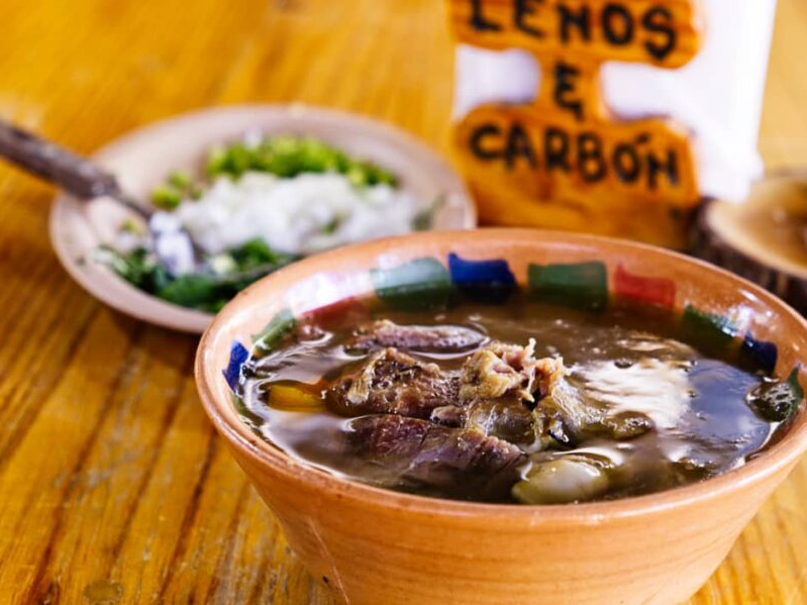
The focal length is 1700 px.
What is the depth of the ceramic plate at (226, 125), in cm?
76.9
